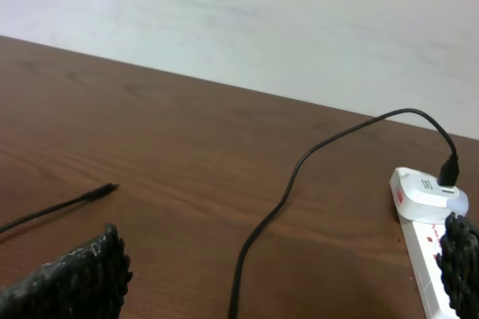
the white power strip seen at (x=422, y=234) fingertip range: 27.7 cm
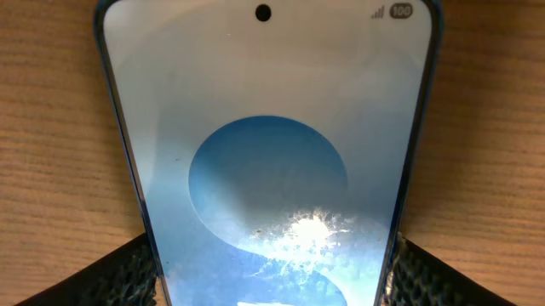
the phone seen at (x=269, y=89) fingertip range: 5.8 cm
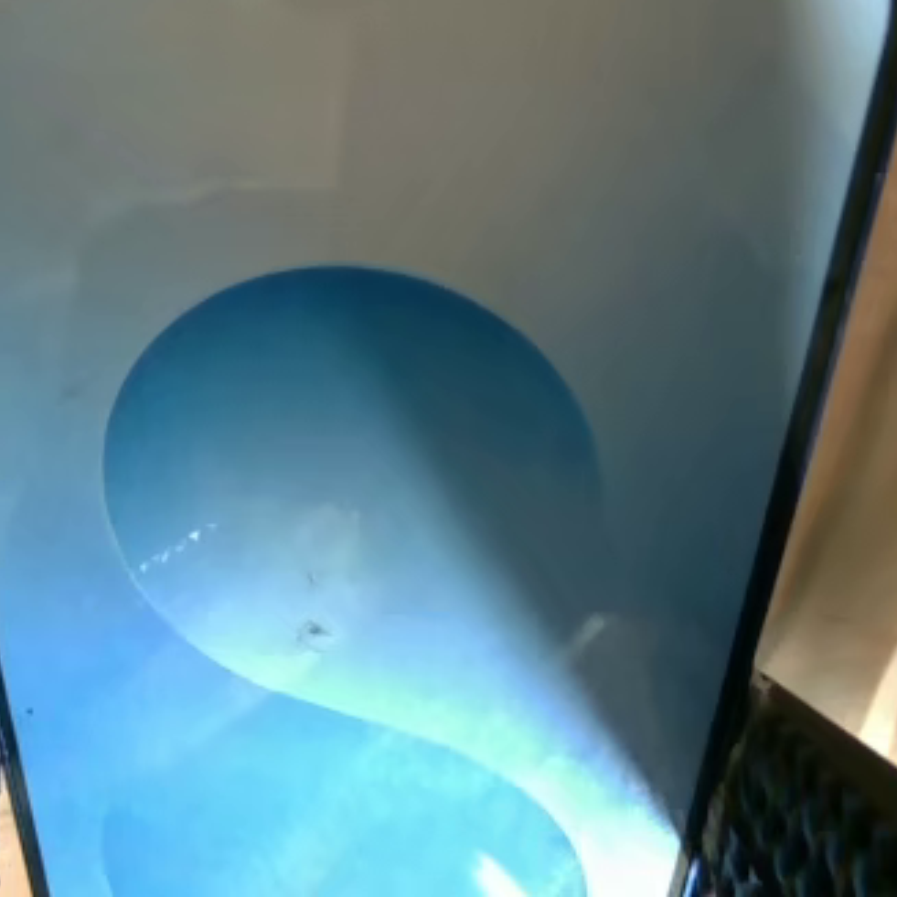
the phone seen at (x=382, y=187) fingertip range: 5.8 cm
